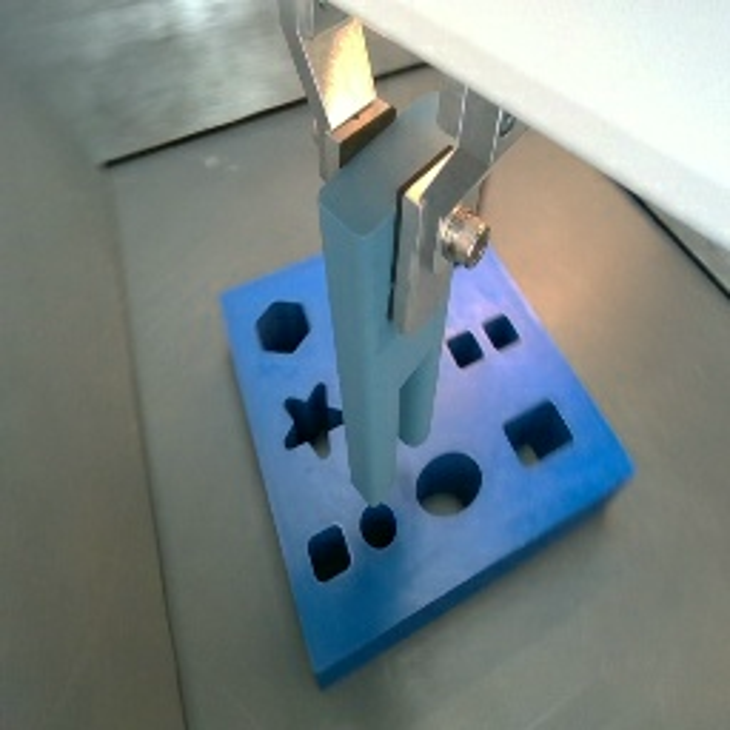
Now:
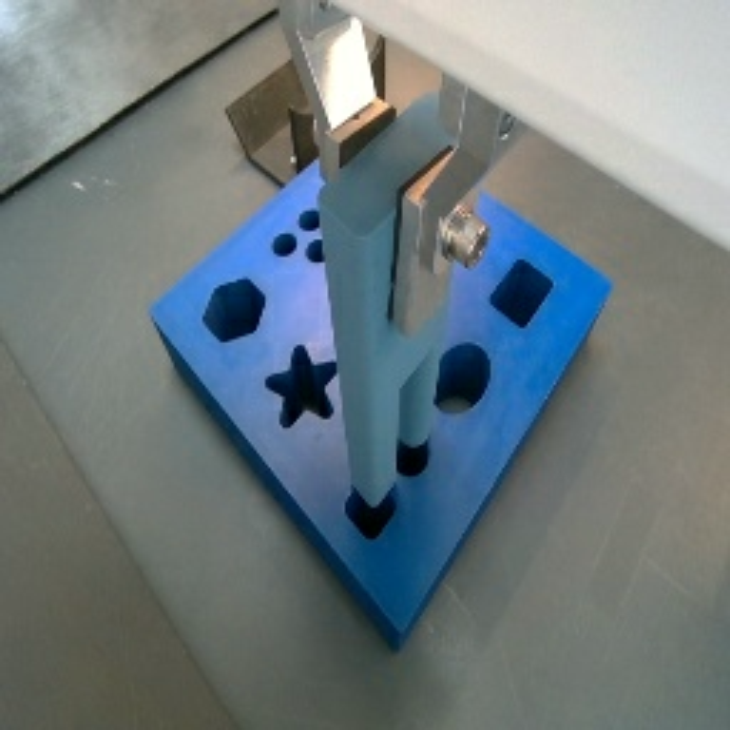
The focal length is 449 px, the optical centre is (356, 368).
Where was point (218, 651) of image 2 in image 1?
[186, 598]
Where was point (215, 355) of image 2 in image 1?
[254, 358]
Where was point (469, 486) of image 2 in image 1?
[419, 584]
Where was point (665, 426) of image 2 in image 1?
[658, 639]
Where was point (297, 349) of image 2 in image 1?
[319, 386]
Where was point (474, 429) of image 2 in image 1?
[443, 536]
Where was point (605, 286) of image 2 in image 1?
[627, 467]
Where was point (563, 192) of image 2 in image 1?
[636, 349]
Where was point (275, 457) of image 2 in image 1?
[269, 468]
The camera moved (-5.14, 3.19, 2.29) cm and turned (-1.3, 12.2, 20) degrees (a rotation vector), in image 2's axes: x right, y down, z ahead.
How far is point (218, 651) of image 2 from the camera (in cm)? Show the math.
Match in image 1: (186, 598)
Lens distortion: small, but non-square pixels can throw off triangulation
Estimated depth ≈ 25.9 cm
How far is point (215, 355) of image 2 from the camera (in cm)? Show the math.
Match in image 1: (254, 358)
Lens distortion: small
Corrected for the turn = (254, 358) rotated by (1.3, -12.2, -20) degrees = (150, 402)
Shift in x = 150 − 215 = -65 px
Pixels from centre = 150 − 356 = -206 px
Depth = (focal length × move right − pixels from centre × move ahead) / shift = (449 × (-5.14) − (-206) × 2.29) / (-65) = (-2307.86 − (-471.74)) / (-65) = -1836.12 / (-65) = 28.2 cm
